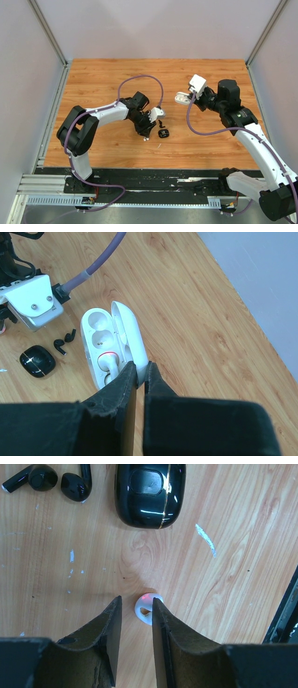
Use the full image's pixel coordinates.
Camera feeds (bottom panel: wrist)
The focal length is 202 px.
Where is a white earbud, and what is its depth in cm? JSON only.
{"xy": [146, 606], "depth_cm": 16.0}
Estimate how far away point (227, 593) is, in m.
0.188
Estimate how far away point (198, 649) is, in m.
0.064
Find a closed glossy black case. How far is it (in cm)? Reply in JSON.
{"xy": [149, 492], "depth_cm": 12.1}
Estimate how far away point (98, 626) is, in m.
0.091
